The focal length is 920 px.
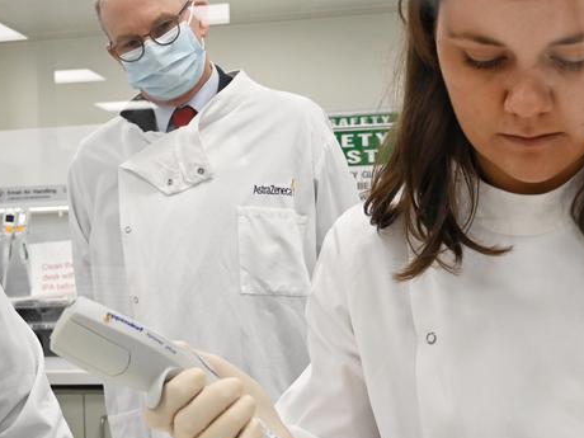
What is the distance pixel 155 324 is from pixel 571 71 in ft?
2.32

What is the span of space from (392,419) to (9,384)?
649mm

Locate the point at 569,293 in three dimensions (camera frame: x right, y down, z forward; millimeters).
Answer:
(287, 77, 1024)

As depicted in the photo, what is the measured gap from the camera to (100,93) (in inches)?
56.2

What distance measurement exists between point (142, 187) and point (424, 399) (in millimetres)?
605

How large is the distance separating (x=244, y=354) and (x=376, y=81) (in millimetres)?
461

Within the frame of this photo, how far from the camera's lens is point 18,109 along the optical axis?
147 centimetres

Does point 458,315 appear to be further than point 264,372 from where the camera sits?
No

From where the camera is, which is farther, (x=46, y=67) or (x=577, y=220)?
(x=46, y=67)

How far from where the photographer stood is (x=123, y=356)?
0.88 metres

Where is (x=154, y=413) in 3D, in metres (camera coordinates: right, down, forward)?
(-0.14, 0.19, 0.92)

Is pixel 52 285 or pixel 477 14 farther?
pixel 52 285

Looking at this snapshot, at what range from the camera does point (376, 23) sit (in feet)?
4.20

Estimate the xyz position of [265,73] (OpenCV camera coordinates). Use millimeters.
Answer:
(-42, -226, 1421)

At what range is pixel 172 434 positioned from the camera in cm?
92

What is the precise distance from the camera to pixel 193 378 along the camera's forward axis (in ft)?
2.91

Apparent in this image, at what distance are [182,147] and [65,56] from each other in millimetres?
241

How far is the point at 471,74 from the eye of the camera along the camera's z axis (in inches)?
38.9

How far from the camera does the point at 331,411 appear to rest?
43.1 inches

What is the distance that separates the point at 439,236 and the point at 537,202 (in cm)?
11

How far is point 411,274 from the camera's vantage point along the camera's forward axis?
1055mm
